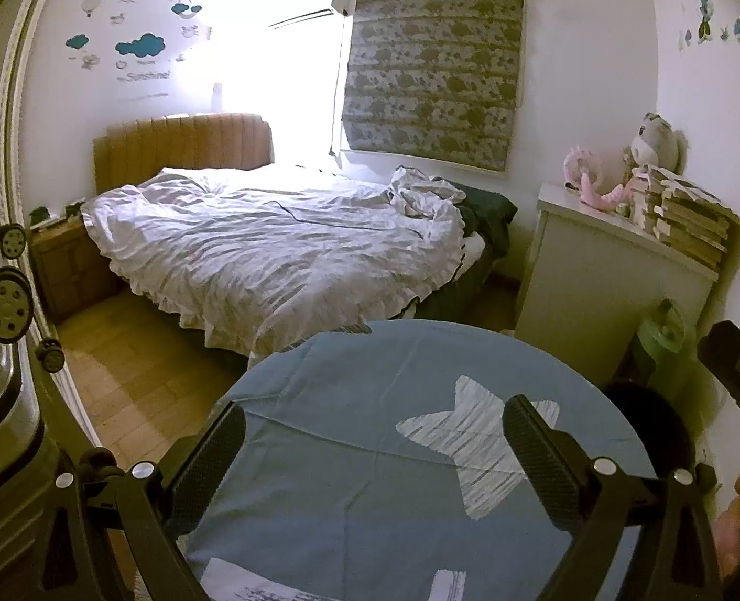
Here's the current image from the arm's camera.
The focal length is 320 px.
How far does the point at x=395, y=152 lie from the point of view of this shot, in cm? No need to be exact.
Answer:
It's roughly 208 cm from the lens.
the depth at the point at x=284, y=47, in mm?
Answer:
Close to 2119 mm.
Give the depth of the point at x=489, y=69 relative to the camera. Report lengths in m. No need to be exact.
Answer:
Roughly 1.53 m from the viewpoint.
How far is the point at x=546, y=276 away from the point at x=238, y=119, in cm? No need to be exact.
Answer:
Close to 254 cm.
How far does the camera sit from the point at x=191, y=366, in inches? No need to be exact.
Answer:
Depth: 44 in.
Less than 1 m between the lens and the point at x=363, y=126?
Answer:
No
